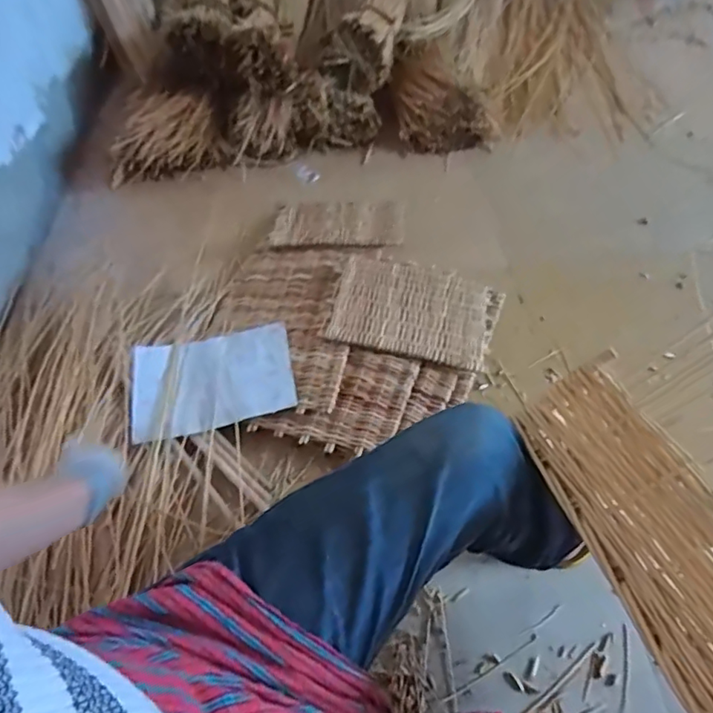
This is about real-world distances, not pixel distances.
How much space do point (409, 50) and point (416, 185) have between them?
0.48 metres

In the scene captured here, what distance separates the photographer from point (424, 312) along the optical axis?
1.15 meters

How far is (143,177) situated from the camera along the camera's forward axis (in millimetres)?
1522

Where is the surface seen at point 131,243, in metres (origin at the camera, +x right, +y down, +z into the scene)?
(-0.580, -0.290, 1.383)

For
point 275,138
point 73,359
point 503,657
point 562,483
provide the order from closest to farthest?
point 562,483 < point 503,657 < point 73,359 < point 275,138

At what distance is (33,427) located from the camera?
98.2cm

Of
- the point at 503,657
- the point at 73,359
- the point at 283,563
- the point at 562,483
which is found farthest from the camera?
the point at 73,359

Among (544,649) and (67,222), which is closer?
(544,649)

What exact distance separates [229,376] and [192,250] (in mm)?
462

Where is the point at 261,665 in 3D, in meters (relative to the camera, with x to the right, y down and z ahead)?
(-0.079, 0.259, 0.449)

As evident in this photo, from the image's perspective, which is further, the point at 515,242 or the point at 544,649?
the point at 515,242

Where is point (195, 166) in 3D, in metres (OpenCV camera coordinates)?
(-0.462, -0.545, 1.544)

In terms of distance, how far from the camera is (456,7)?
1.99 meters

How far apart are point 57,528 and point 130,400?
1.737ft

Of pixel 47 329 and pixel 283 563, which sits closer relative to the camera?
pixel 283 563

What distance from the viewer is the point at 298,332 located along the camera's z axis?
113.3 cm

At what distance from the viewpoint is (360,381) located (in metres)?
1.06

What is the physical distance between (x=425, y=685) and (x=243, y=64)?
61.64 inches

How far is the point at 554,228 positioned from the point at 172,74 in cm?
117.3

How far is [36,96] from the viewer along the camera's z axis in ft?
4.59

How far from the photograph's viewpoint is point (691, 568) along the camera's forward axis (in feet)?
1.48

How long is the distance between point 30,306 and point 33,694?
3.870ft

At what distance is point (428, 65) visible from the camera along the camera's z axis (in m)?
1.62
